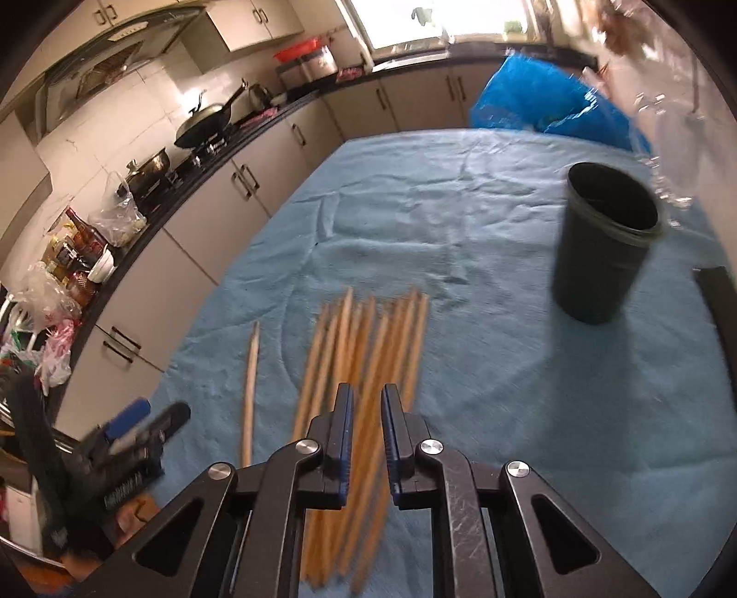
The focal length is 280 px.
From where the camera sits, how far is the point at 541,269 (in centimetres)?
21.3

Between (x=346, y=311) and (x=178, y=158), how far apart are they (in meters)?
1.549

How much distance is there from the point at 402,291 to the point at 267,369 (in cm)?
14.5

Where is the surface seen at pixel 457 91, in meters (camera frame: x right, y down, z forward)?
(0.445, -1.069, 0.956)

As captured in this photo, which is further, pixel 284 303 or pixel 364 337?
pixel 284 303

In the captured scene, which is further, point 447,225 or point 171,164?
point 171,164

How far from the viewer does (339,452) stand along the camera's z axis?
78mm

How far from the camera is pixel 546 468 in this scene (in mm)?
133

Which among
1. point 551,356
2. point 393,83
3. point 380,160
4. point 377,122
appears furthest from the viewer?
point 377,122

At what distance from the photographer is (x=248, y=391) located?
0.241 meters

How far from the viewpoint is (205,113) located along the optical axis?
2.821ft

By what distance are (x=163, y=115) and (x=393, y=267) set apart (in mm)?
1638

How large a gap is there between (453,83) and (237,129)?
3.568ft

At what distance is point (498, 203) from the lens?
276 millimetres

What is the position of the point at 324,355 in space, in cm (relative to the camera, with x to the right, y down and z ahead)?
(-3.3, 3.2, 23.7)

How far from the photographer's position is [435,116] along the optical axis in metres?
1.122

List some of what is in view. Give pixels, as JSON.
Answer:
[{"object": "dark perforated holder", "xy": [603, 239]}, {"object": "blue plastic bag", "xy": [543, 100]}]

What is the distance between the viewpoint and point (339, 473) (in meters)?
0.073
